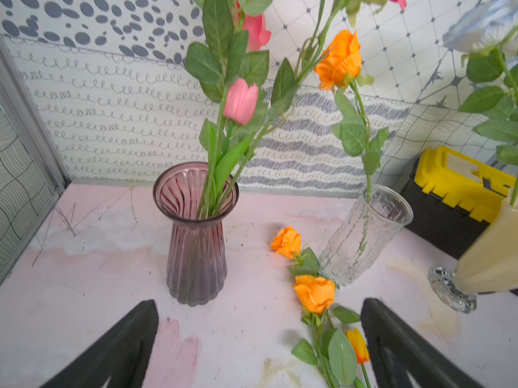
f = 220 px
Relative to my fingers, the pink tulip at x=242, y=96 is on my left.
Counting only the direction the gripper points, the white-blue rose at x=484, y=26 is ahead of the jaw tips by 23.8 centimetres.
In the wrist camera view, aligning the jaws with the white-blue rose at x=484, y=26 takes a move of 25.8 centimetres right and 13.1 centimetres up.
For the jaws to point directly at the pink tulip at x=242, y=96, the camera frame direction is up.
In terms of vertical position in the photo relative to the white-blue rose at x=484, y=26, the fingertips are further down.
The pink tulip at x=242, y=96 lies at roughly 22.8 centimetres from the camera.
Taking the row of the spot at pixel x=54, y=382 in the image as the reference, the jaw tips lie above it.
